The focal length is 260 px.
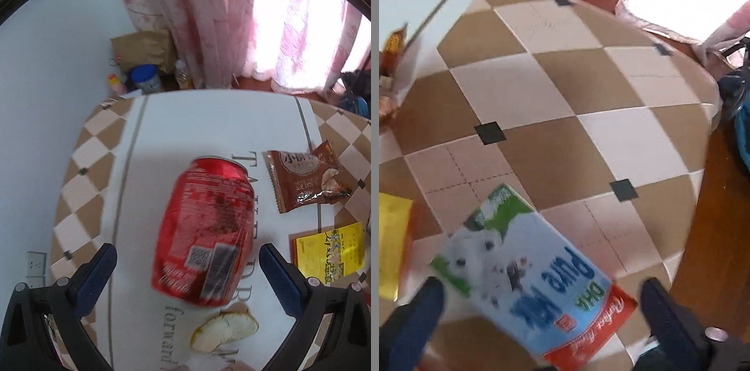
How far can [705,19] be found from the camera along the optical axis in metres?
0.563

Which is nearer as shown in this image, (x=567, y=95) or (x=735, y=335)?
(x=567, y=95)

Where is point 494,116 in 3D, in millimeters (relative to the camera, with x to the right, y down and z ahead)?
(-39, -40, 139)

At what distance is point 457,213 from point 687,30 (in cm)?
85.5

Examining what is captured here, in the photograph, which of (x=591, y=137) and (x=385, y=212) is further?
(x=591, y=137)

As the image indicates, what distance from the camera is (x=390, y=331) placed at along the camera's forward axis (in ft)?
0.187

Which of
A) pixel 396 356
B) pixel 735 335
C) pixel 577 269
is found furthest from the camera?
pixel 735 335

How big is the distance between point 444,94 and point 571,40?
0.293 ft

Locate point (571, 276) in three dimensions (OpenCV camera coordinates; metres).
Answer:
(0.004, 0.038, 0.106)

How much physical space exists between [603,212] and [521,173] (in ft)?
0.164

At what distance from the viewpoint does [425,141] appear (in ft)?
0.425

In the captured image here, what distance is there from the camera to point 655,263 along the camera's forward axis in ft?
0.484

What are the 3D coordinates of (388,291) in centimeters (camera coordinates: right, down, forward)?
(-9.2, 5.4, 10.5)

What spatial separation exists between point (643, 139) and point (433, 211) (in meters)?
0.130

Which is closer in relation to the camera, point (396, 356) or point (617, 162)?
point (396, 356)

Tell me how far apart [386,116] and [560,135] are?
10.1 centimetres

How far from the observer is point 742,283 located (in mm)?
673

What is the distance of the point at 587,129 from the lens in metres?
0.149

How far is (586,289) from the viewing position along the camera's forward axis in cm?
10.6

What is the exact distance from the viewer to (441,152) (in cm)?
13.1

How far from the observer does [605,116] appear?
152mm

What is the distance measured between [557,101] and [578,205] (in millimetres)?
62

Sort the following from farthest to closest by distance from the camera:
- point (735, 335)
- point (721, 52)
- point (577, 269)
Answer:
point (721, 52) > point (735, 335) > point (577, 269)
